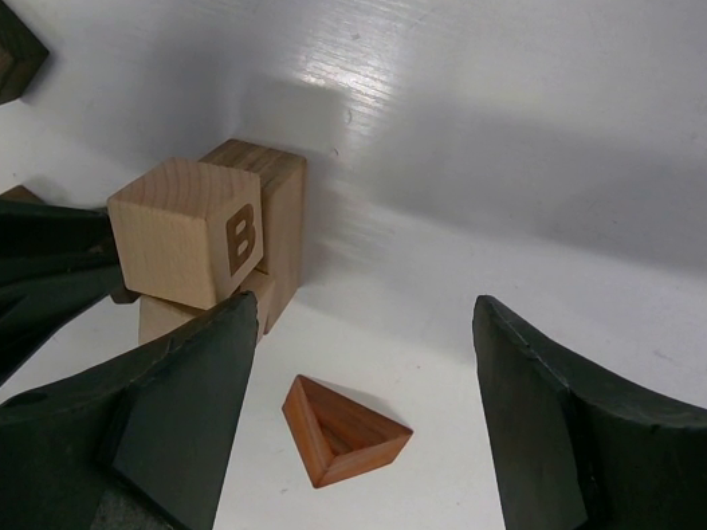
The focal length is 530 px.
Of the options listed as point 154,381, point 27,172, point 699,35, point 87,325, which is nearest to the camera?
point 154,381

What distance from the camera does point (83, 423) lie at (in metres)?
0.069

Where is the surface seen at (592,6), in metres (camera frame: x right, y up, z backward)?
(0.062, 0.067, -0.130)

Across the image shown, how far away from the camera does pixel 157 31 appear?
172 millimetres

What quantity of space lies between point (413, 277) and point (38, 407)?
139 millimetres

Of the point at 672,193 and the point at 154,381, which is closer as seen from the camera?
the point at 154,381

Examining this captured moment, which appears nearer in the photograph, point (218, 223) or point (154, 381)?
point (154, 381)

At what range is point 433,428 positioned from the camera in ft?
0.778

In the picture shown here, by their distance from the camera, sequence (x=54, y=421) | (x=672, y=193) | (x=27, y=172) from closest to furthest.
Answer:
(x=54, y=421) → (x=672, y=193) → (x=27, y=172)

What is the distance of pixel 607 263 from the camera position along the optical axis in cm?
16.8

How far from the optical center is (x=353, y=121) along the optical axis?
169mm

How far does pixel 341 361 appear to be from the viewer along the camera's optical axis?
23.2 centimetres

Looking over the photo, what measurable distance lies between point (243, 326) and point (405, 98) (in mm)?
83

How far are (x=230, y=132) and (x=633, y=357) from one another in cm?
16.4

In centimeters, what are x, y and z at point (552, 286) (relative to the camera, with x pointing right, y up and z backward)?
(6.9, -0.7, -17.9)

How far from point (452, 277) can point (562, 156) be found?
58 mm

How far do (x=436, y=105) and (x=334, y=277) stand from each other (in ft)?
0.261

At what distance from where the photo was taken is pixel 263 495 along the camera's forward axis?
313mm

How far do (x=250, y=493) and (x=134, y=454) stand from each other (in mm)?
259

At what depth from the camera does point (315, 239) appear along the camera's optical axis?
0.654ft

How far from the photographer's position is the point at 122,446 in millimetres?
78

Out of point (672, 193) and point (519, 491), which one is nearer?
point (519, 491)

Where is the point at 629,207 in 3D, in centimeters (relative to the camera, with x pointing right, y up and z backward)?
(8.4, 1.8, -15.5)
